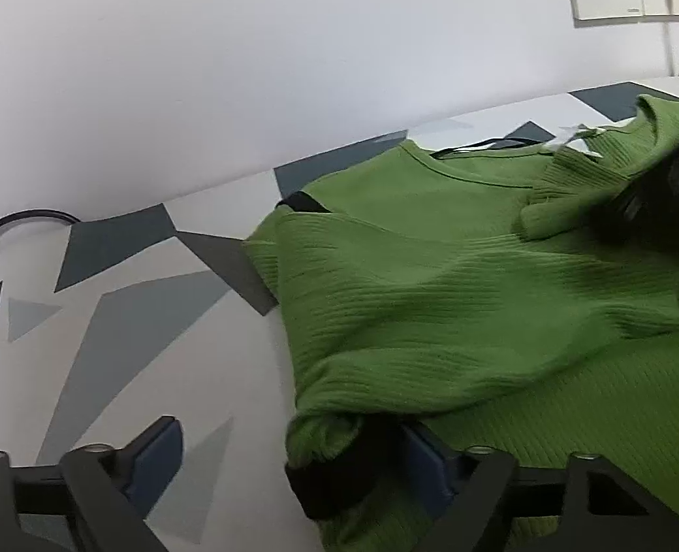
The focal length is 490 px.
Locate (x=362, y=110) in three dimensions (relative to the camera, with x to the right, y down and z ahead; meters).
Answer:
(0.019, -0.129, 0.368)

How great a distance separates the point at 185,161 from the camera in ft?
1.21

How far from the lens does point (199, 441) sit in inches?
7.25

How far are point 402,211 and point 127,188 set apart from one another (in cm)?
23.7

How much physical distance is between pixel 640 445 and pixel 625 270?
0.08 meters

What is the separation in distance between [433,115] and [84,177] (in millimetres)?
287

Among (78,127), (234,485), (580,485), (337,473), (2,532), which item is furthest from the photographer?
(78,127)

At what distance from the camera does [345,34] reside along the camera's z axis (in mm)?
333

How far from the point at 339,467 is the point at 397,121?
30.3 cm

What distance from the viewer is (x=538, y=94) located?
37.8cm

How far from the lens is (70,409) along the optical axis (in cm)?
22.2

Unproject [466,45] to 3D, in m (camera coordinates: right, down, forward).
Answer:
(0.104, -0.183, 0.350)

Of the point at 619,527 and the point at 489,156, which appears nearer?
the point at 619,527

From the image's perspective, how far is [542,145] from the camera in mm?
294

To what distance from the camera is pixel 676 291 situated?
0.17 meters

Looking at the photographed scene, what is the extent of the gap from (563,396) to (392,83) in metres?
0.28

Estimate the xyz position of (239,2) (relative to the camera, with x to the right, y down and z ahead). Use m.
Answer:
(-0.066, -0.197, 0.306)

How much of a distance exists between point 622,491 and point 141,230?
1.139 ft

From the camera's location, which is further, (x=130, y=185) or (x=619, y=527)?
(x=130, y=185)

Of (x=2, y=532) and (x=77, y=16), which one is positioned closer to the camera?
(x=2, y=532)

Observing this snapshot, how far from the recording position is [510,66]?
36.3 cm

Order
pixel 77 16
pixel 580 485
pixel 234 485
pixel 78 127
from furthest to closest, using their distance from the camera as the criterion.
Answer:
1. pixel 78 127
2. pixel 77 16
3. pixel 234 485
4. pixel 580 485

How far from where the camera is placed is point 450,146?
33.1 centimetres
